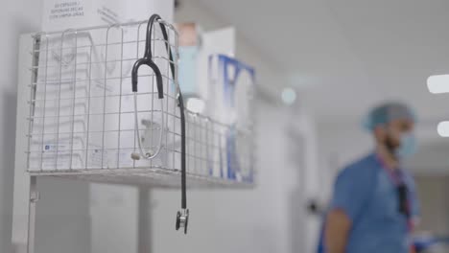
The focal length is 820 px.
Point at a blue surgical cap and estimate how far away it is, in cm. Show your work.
Pixel: (389, 114)
Endpoints: (365, 120), (411, 109)
Size in pixels = √((411 − 365)² + (120 − 109)²) = 47 px
Physical size ≈ 22.0 cm
Depth = focal length × physical size ÷ size in pixels = 820 × 22.0 ÷ 47 = 383.8 cm
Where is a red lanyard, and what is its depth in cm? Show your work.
Pixel: (397, 182)
Endpoints: (378, 155), (413, 229)
Size in pixels = √((413 − 378)² + (229 − 155)²) = 82 px
Physical size ≈ 38.1 cm
Depth = focal length × physical size ÷ size in pixels = 820 × 38.1 ÷ 82 = 381.0 cm
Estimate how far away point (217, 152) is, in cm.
279.8
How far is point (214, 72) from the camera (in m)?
2.871
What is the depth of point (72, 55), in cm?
244.1
